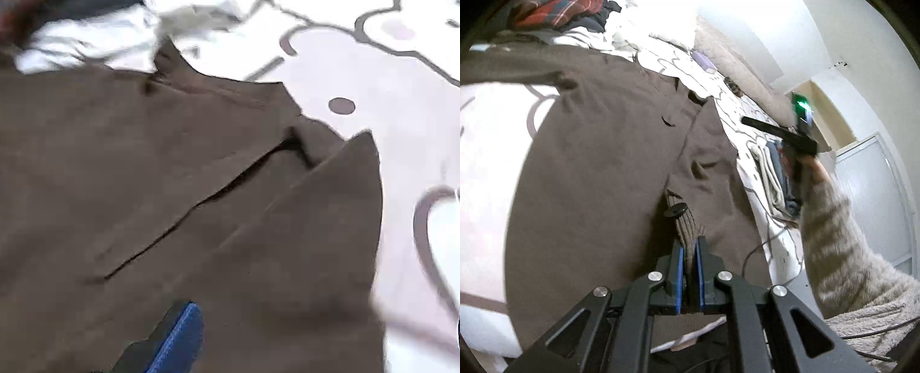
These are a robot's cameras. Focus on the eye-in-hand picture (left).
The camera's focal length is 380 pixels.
camera-to-spot at (245, 184) distance (mm): 274
farther object (the spot at (126, 2) | the spot at (240, 280)): spot at (126, 2)
camera depth of the spot at (61, 35) (mm): 407
sensor-to-spot at (320, 87) distance (mm): 342
